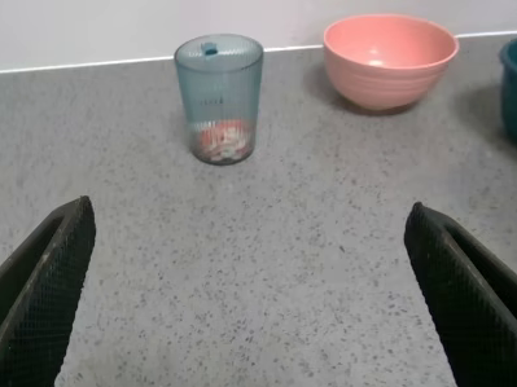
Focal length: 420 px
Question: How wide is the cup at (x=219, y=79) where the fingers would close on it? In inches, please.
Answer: about 2.9 in

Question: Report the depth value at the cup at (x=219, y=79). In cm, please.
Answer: about 37.3 cm

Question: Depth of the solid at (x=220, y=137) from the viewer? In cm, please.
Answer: about 42.3 cm

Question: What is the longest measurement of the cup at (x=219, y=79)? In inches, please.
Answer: about 5.2 in

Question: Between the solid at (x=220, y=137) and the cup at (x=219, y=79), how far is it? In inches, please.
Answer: about 2.5 in

